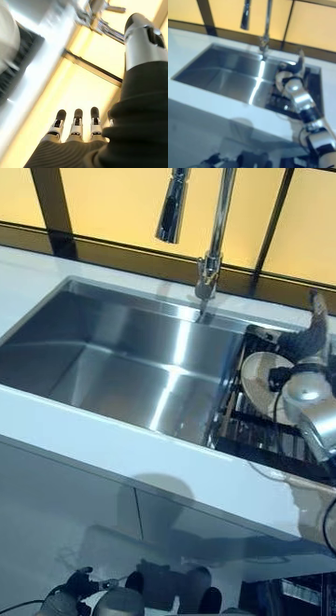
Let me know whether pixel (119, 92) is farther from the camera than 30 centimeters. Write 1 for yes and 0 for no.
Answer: 1
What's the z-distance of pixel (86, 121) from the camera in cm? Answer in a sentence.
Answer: From where the picture was taken, pixel (86, 121) is about 41.7 centimeters away.
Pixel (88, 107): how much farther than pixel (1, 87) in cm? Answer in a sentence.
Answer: Behind pixel (1, 87), at a greater camera distance, sits pixel (88, 107), by 18.2 centimeters.
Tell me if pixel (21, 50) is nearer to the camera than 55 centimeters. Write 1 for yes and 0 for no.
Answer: 1
